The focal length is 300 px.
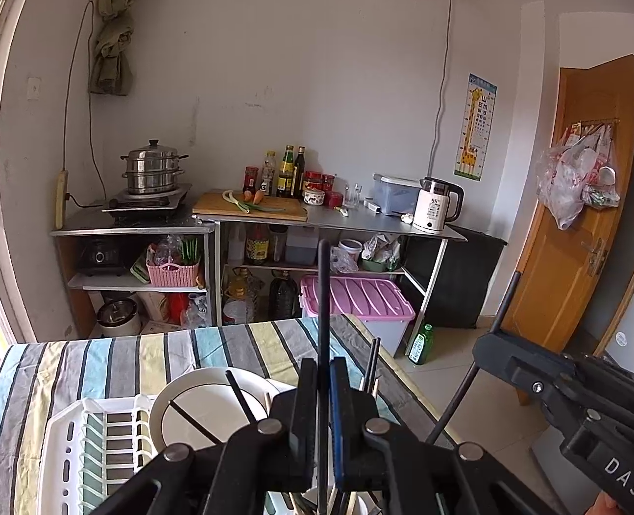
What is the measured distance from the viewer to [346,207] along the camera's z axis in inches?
58.04

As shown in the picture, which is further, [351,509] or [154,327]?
[154,327]

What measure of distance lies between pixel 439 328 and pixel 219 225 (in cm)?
155.1

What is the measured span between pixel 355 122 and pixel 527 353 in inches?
61.34

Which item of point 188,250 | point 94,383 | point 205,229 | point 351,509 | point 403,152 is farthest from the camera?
point 403,152

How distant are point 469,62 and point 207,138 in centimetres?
158.7

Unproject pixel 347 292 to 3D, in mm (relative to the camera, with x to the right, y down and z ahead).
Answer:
(152, 177, 1507)

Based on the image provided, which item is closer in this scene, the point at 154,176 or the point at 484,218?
the point at 154,176

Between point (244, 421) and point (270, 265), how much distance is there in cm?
124.4

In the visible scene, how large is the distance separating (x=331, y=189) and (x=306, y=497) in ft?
4.79

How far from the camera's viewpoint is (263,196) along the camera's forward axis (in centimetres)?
136.6

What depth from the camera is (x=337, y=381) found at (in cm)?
9.7

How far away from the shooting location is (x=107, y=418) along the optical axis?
0.29m

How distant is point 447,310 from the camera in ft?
6.03

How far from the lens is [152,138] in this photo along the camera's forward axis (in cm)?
127.9

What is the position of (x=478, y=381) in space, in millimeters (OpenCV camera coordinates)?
(917, 678, 1417)

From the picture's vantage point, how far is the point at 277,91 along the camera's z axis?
52.73 inches

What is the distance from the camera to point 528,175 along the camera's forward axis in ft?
4.99

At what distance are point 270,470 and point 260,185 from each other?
4.912 feet

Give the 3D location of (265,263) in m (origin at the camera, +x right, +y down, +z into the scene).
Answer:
(-0.260, 0.031, 1.519)

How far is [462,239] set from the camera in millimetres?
1316

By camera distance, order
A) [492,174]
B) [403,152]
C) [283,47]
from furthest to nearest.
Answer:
[492,174] > [403,152] > [283,47]

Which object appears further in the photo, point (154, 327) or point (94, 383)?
point (154, 327)
